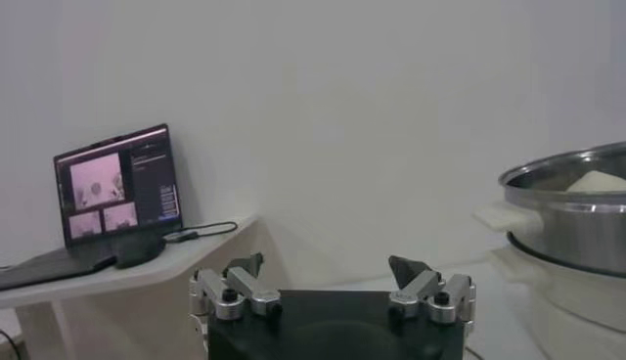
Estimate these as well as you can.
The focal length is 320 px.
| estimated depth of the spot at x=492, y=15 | 627 mm. |
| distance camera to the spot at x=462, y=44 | 645 mm. |
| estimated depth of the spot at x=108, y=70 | 828 mm. |
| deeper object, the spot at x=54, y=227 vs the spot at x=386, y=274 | The spot at x=54, y=227. |
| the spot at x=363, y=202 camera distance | 721 mm. |
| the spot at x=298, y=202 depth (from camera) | 753 mm. |
